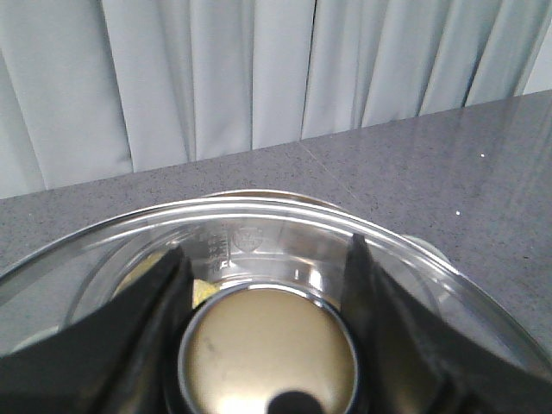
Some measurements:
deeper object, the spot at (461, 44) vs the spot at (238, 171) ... spot at (461, 44)
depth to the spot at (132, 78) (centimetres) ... 54
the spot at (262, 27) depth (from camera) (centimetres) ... 59
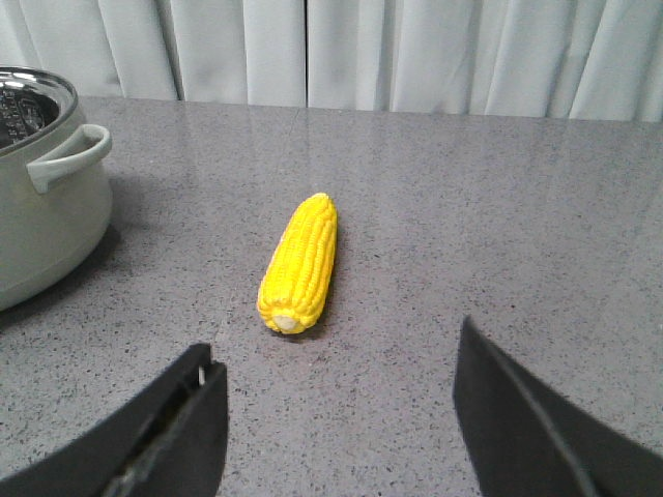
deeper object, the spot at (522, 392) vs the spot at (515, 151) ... spot at (515, 151)
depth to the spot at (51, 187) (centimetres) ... 38
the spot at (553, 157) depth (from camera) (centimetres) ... 65
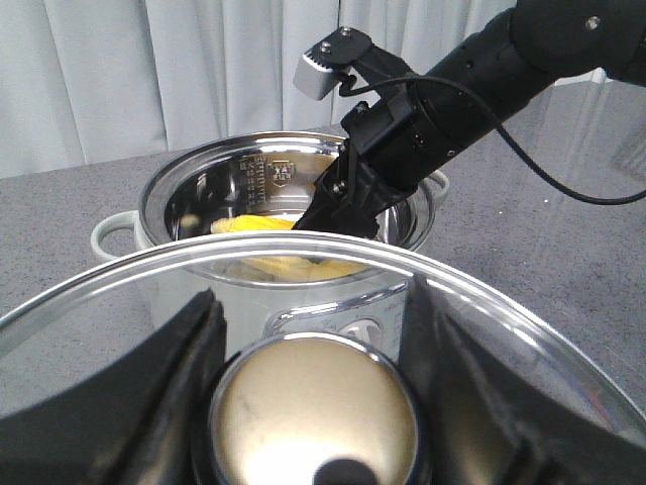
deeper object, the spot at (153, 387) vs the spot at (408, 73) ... spot at (408, 73)
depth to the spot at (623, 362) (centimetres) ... 44
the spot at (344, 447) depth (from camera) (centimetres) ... 9
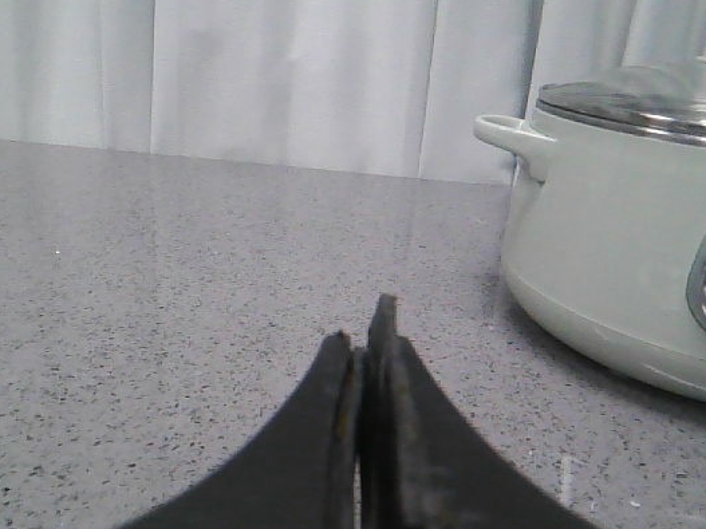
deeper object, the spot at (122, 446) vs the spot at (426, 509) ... spot at (122, 446)
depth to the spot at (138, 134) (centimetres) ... 77
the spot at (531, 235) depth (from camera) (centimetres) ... 37
